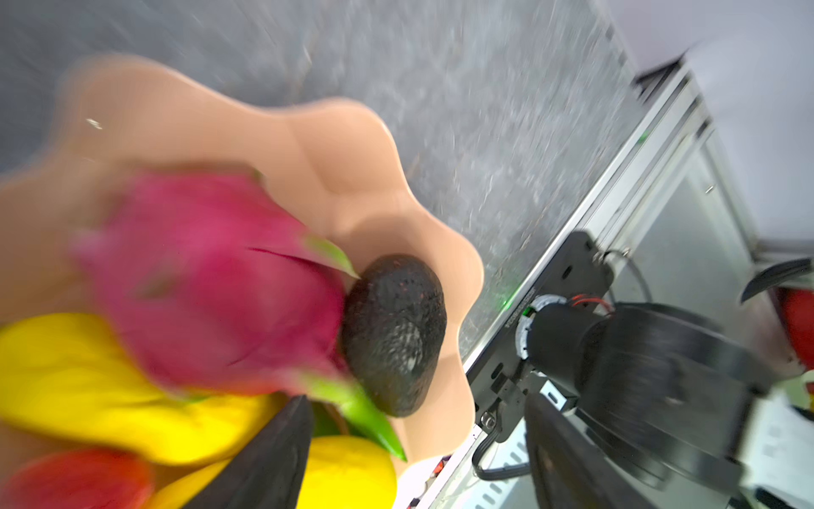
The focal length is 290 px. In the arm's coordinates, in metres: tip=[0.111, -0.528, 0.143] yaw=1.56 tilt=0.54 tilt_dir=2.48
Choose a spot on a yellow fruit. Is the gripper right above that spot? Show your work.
Yellow fruit: at (74, 391)
Spot straight below the gripper: (371, 356)
Gap right in the picture ≈ -0.116 m
Gap up in the picture ≈ -0.001 m
Picture right, in the arm's axes = (cos(yaw), sin(yaw)) = (cos(1.56), sin(1.56)) = (0.011, 1.000)
Picture up, in the arm's axes = (-sin(yaw), cos(yaw)) = (-1.000, 0.011)
Move = gap right × picture right + gap up × picture up = -0.116 × (0.011, 1.000) + (-0.001) × (-1.000, 0.011) = (0.000, -0.116) m
Goal = tip + move = (0.111, -0.528) + (0.000, -0.116) = (0.111, -0.644) m
Length of the move = √(0.000² + (-0.116)²) = 0.116 m
Lined up (within 0.02 m)? 0.116 ≥ 0.02, so no
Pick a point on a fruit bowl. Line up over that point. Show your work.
Fruit bowl: at (137, 117)
Spot straight below the gripper: (371, 356)
Gap right in the picture ≈ -0.095 m
Gap up in the picture ≈ 0.102 m
Picture right, in the arm's axes = (cos(yaw), sin(yaw)) = (cos(1.56), sin(1.56)) = (0.011, 1.000)
Picture up, in the arm's axes = (-sin(yaw), cos(yaw)) = (-1.000, 0.011)
Move = gap right × picture right + gap up × picture up = -0.095 × (0.011, 1.000) + 0.102 × (-1.000, 0.011) = (-0.103, -0.094) m
Goal = tip + move = (0.111, -0.528) + (-0.103, -0.094) = (0.008, -0.622) m
Length of the move = √((-0.103)² + (-0.094)²) = 0.139 m
Already lined up (within 0.02 m)? 0.139 ≥ 0.02, so no
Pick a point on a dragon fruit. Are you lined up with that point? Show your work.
Dragon fruit: at (218, 292)
Spot straight below the gripper: (371, 356)
Gap right in the picture ≈ -0.059 m
Gap up in the picture ≈ 0.036 m
Picture right, in the arm's axes = (cos(yaw), sin(yaw)) = (cos(1.56), sin(1.56)) = (0.011, 1.000)
Picture up, in the arm's axes = (-sin(yaw), cos(yaw)) = (-1.000, 0.011)
Move = gap right × picture right + gap up × picture up = -0.059 × (0.011, 1.000) + 0.036 × (-1.000, 0.011) = (-0.037, -0.059) m
Goal = tip + move = (0.111, -0.528) + (-0.037, -0.059) = (0.074, -0.587) m
Length of the move = √((-0.037)² + (-0.059)²) = 0.070 m
Lined up (within 0.02 m)? 0.070 ≥ 0.02, so no
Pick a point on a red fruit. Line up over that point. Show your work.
Red fruit: at (89, 478)
Spot straight below the gripper: (371, 356)
Gap right in the picture ≈ -0.112 m
Gap up in the picture ≈ -0.033 m
Picture right, in the arm's axes = (cos(yaw), sin(yaw)) = (cos(1.56), sin(1.56)) = (0.011, 1.000)
Picture up, in the arm's axes = (-sin(yaw), cos(yaw)) = (-1.000, 0.011)
Move = gap right × picture right + gap up × picture up = -0.112 × (0.011, 1.000) + (-0.033) × (-1.000, 0.011) = (0.032, -0.112) m
Goal = tip + move = (0.111, -0.528) + (0.032, -0.112) = (0.143, -0.640) m
Length of the move = √(0.032² + (-0.112)²) = 0.116 m
Already lined up (within 0.02 m)? 0.116 ≥ 0.02, so no
